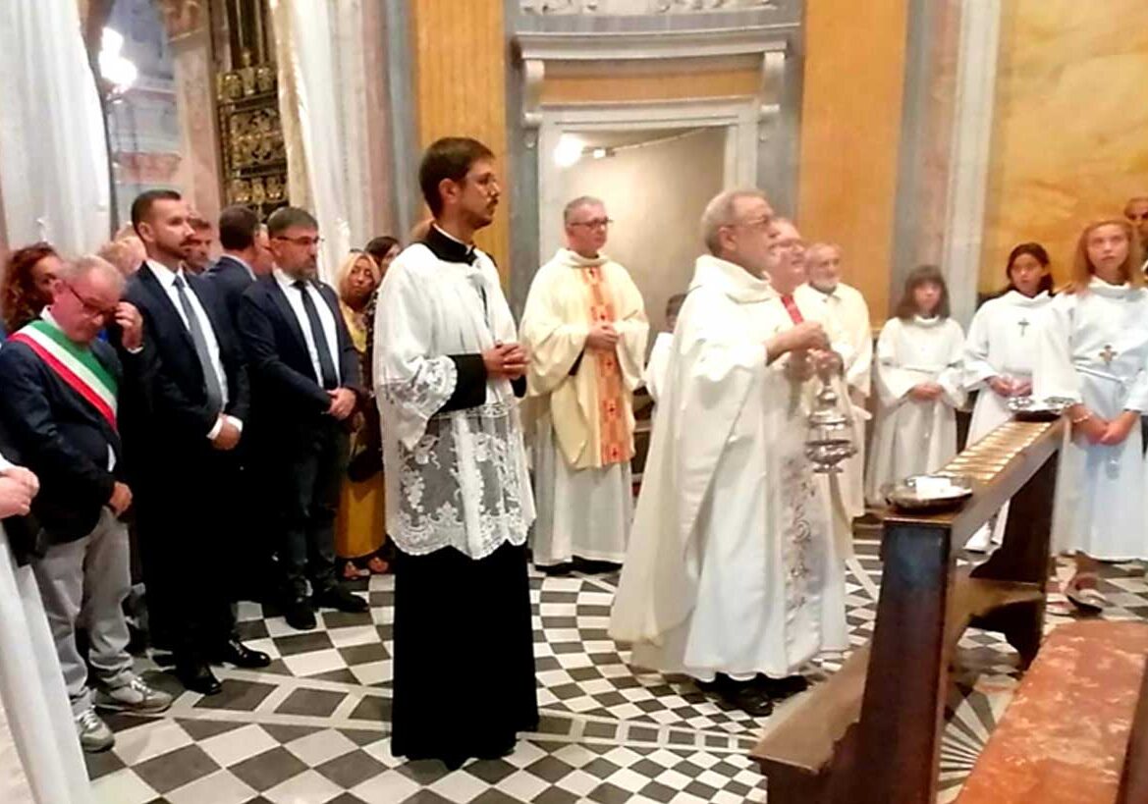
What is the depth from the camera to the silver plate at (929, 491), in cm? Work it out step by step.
Edge pixels: (886, 497), (972, 490)
Real span across the view ≈ 17.4 cm
Span in the image = sqrt((972 - 886)^2 + (497 - 490)^2) = 86 px
Focal length ≈ 970 px
Depth = focal length * real span / span in the image = 970 * 17.4 / 86 = 196.3 cm
